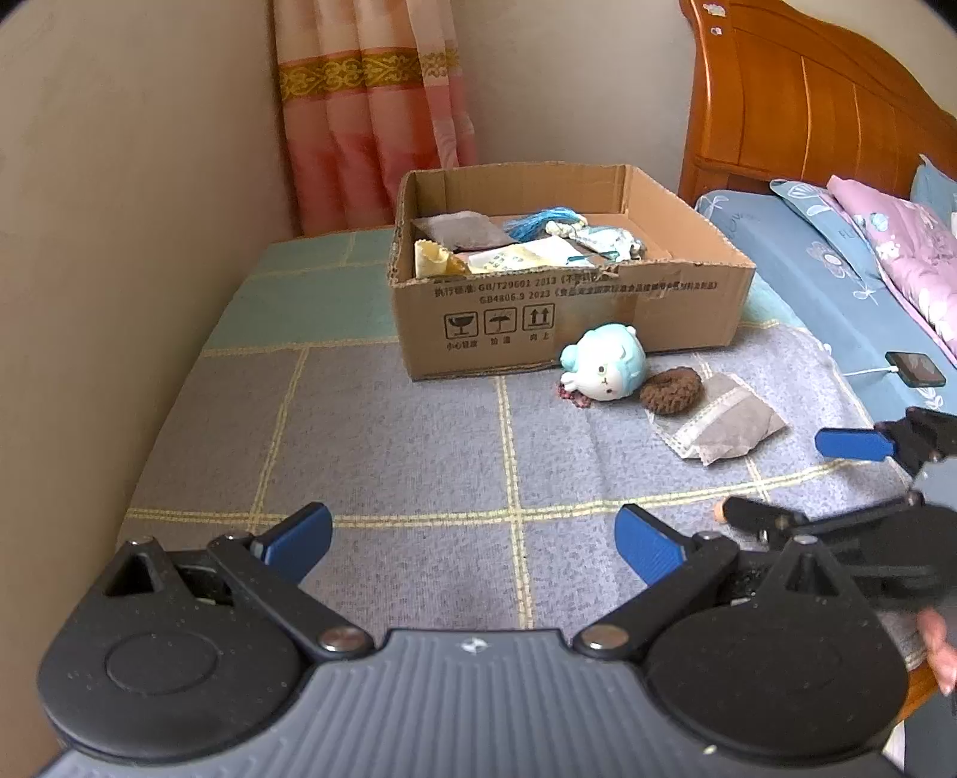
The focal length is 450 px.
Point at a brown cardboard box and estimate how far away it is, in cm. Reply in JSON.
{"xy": [682, 298], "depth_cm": 27.0}
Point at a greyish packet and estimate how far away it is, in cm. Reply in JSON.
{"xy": [729, 419], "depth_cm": 24.3}
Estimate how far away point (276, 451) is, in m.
0.261
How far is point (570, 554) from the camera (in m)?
0.210
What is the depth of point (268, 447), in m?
0.263
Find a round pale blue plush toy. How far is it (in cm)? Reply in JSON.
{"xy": [606, 363], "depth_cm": 25.1}
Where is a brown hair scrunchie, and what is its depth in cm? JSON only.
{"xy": [669, 392], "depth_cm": 24.5}
